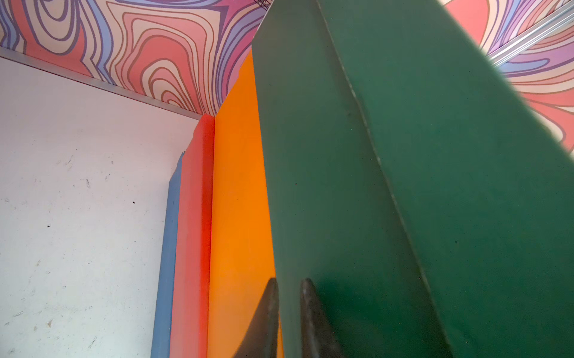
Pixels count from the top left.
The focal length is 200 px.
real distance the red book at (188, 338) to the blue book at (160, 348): 130 mm
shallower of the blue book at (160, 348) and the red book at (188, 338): the red book
